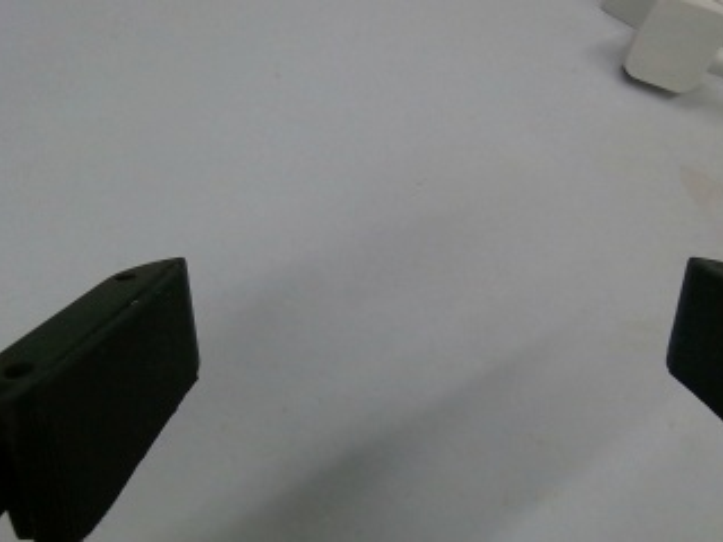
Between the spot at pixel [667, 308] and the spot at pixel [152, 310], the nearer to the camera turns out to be the spot at pixel [152, 310].
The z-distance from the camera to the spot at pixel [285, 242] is 171 mm.
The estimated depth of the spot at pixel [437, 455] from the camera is 140 mm.
